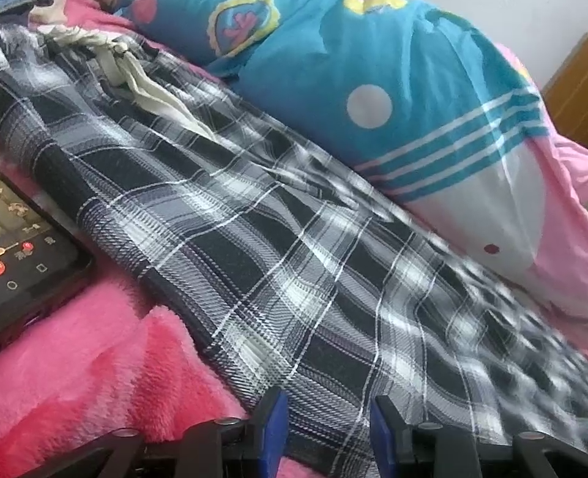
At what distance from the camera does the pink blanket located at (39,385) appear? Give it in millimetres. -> Looks like 99 mm.
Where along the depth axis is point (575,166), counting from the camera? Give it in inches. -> Approximately 27.5 in.
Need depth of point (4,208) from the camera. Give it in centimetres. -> About 13.7 cm from the camera.
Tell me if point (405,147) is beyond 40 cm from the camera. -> yep
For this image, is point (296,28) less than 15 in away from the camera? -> nope
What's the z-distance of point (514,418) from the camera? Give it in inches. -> About 9.5 in from the camera.
